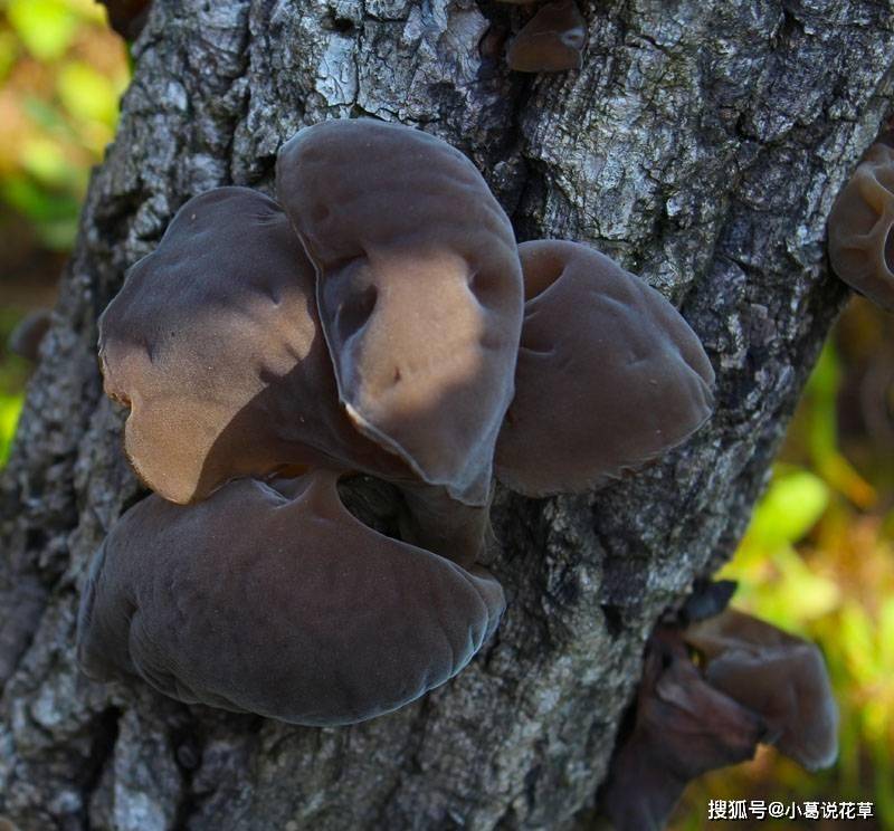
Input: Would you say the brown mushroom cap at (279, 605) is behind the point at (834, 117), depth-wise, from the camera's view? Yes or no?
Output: No
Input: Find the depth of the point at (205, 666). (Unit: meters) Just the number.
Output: 0.229
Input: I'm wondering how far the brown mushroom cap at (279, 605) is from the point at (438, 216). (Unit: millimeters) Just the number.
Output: 62
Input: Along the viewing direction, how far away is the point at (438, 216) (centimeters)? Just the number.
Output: 21.2
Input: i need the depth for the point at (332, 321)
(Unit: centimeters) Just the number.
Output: 21.8
